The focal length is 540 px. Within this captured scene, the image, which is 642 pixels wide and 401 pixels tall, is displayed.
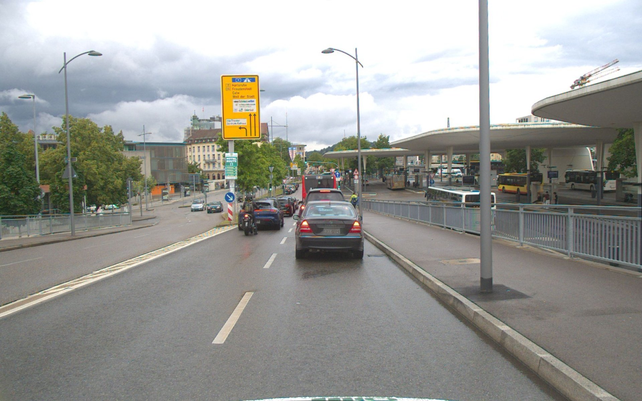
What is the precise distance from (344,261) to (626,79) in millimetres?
11373

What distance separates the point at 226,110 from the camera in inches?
1287

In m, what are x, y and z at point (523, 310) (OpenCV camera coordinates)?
(2.32, 1.27, 6.36)

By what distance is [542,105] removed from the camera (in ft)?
78.7

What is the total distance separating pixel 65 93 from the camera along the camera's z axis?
26.1 m

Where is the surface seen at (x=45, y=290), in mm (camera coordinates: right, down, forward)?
(-4794, 1517, 9226)

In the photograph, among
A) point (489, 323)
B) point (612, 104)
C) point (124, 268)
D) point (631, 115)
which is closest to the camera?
point (489, 323)

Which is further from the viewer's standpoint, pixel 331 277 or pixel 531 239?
pixel 531 239

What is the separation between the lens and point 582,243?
10190 millimetres

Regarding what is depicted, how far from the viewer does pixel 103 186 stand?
59251 millimetres

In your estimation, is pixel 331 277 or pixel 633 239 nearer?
pixel 633 239

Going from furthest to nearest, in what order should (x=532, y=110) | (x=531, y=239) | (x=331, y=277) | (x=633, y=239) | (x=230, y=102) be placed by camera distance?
(x=230, y=102) > (x=532, y=110) > (x=531, y=239) > (x=331, y=277) > (x=633, y=239)

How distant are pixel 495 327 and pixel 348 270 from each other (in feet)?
17.7

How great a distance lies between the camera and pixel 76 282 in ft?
32.2

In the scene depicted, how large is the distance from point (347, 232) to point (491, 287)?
17.6 ft

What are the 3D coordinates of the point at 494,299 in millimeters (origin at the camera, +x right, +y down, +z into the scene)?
(2223, 1286, 7128)

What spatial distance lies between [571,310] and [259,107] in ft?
92.5

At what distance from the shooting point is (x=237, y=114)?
107 feet

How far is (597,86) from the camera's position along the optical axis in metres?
19.0

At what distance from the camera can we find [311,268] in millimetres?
11491

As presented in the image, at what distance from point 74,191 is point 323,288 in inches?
1115

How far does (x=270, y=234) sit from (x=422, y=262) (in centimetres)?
1159
